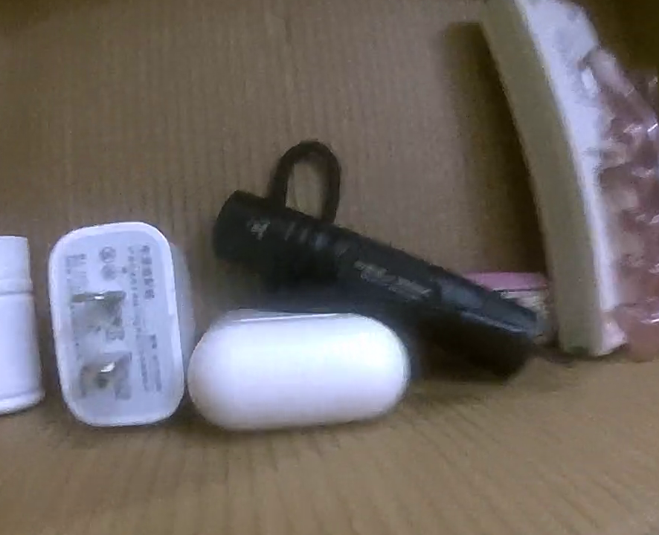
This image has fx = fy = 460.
[INFO] camera-to-black flashlight @ <369, 273> distance: 4.1 in
[INFO] the white oval case @ <298, 370> observed depth: 3.1 in
[INFO] the white charger @ <115, 322> distance from viewpoint: 3.1 in
[INFO] distance between the white remote @ <547, 154> and the white charger @ <115, 322>: 4.9 in
